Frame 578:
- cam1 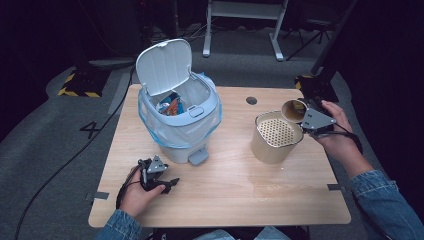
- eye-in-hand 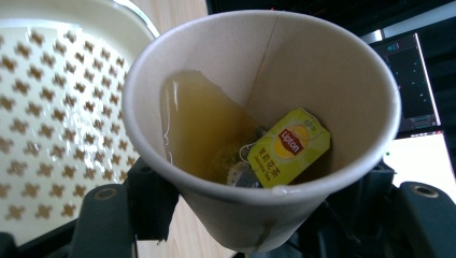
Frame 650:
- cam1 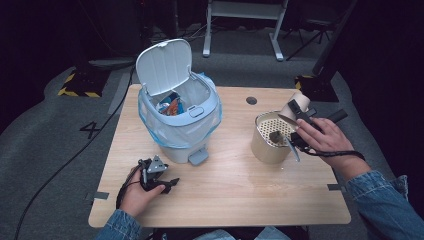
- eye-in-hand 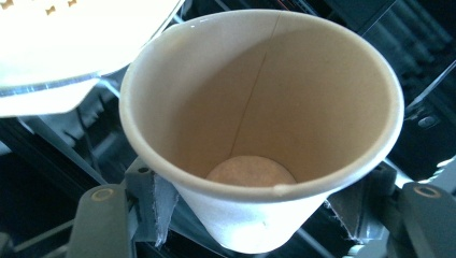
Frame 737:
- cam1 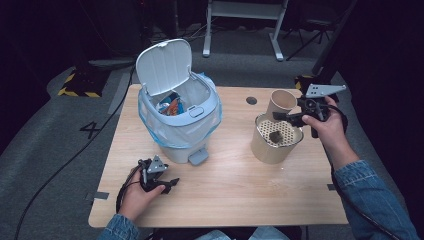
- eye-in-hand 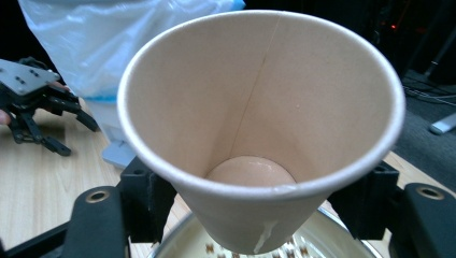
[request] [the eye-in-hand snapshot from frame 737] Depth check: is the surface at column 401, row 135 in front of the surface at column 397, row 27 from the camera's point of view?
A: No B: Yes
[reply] B: Yes
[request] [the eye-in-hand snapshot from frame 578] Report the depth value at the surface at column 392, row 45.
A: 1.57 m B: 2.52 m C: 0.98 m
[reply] A: 1.57 m
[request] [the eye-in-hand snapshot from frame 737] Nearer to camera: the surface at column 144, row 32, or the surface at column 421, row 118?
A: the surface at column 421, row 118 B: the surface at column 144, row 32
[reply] B: the surface at column 144, row 32
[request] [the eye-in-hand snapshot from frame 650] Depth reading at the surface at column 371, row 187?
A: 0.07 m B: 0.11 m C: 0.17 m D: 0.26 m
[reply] A: 0.07 m
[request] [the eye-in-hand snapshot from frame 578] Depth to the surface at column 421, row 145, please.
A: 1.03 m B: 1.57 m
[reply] B: 1.57 m
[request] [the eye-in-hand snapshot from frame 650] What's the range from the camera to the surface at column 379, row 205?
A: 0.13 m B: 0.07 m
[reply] B: 0.07 m
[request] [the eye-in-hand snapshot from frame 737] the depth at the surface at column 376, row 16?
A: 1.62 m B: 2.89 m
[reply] A: 1.62 m
